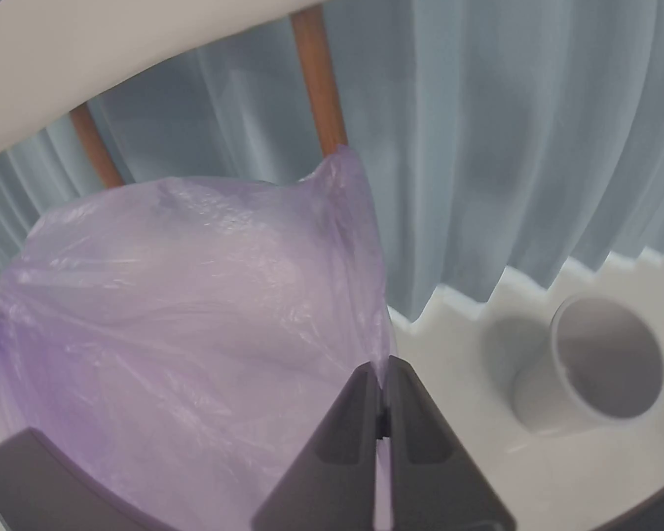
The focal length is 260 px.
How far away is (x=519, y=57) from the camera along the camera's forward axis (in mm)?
202

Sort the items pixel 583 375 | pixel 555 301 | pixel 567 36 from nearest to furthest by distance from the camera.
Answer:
pixel 567 36, pixel 583 375, pixel 555 301

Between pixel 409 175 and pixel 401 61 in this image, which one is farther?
pixel 409 175

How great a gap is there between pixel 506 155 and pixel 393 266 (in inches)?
11.29

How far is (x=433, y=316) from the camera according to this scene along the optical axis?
0.612 meters

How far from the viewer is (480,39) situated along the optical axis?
22.4 cm

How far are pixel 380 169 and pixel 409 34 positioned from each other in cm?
19.4

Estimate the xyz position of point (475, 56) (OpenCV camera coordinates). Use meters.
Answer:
(0.193, -0.292, 0.247)

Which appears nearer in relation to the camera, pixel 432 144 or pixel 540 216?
pixel 432 144

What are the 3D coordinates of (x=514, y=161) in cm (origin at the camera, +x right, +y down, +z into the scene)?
(27.4, -15.3, 30.1)

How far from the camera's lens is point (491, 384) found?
0.469 metres

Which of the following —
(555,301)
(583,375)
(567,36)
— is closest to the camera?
(567,36)

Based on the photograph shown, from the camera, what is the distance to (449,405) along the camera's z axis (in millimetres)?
468

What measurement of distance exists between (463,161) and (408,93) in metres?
0.192

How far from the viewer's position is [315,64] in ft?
0.556

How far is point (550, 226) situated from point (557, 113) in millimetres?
249

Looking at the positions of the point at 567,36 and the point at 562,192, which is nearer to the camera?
the point at 567,36

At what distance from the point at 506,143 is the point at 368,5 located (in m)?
0.273

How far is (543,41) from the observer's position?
0.166 meters

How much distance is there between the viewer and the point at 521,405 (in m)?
0.378

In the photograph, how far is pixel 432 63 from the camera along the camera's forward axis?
223 mm

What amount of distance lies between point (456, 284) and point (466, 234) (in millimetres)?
157

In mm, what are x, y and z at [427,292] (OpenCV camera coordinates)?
(216, 66, 556)
